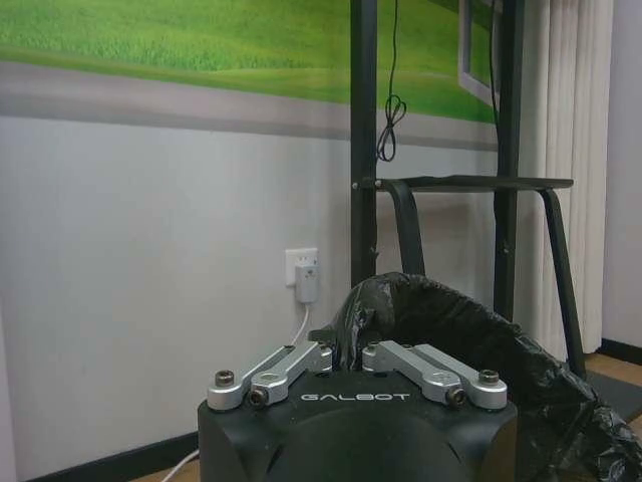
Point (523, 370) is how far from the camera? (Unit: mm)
Somewhere near 281 mm.
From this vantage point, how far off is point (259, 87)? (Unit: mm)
Maybe 849 mm.
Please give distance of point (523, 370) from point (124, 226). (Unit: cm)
Around 70.6 cm.
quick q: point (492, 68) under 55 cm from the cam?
No
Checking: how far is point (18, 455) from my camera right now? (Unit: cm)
Point (18, 455) sits about 69.5 cm away.
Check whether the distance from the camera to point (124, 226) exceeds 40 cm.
Yes
